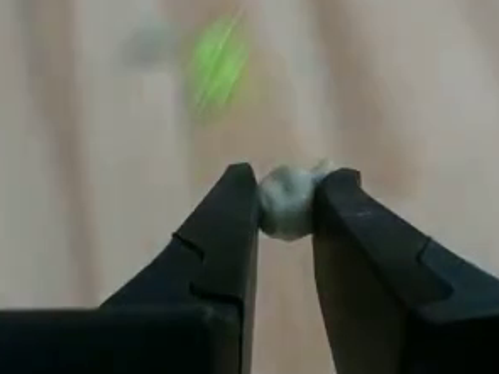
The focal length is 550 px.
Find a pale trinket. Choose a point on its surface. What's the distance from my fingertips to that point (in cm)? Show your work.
Where the fingertips would meet: at (299, 201), depth ≈ 10.9 cm
Pale trinket: at (290, 198), depth ≈ 10.4 cm
Ahead = object depth − fingertip depth = 10.4 − 10.9 = -0.5 cm
Right of the fingertips ≈ -0.2 cm
Down from the fingertips ≈ -0.1 cm
Total distance = √(ahead² + right² + down²) = √((-0.5)² + (-0.2)² + (-0.1)²) = 0.5 cm
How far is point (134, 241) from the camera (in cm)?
21.6
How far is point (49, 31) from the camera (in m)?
0.267
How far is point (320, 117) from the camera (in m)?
0.230
